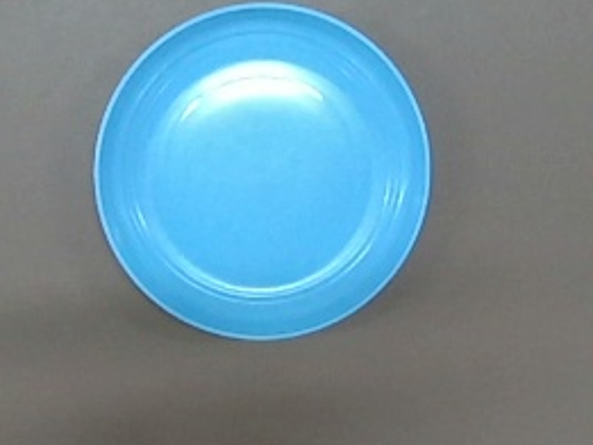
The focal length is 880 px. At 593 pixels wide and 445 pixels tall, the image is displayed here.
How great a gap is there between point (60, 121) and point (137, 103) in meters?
0.050

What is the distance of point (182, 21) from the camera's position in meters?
0.529

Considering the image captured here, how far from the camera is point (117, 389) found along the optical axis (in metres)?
0.548

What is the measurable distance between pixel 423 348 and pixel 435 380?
0.023m

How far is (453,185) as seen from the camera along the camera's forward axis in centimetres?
55.8

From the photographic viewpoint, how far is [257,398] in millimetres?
559

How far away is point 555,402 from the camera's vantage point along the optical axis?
1.907 feet

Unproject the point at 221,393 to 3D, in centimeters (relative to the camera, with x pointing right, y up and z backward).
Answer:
(-4.8, -11.0, -55.6)

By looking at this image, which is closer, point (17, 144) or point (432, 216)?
point (17, 144)

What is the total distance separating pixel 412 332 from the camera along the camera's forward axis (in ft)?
1.855

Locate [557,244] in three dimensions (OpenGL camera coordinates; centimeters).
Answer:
(16.3, -1.4, -57.0)

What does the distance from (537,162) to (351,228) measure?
12.3cm

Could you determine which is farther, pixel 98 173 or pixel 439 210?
pixel 439 210

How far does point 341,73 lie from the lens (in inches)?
20.95

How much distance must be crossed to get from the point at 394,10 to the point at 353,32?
41 millimetres

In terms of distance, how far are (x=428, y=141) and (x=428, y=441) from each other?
0.193 m

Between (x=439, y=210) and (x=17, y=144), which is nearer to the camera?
(x=17, y=144)

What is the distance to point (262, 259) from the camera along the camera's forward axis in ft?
1.774

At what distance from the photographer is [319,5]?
53.7 centimetres

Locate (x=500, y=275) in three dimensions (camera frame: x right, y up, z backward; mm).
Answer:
(128, -35, -568)

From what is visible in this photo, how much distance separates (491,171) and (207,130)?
0.177 meters
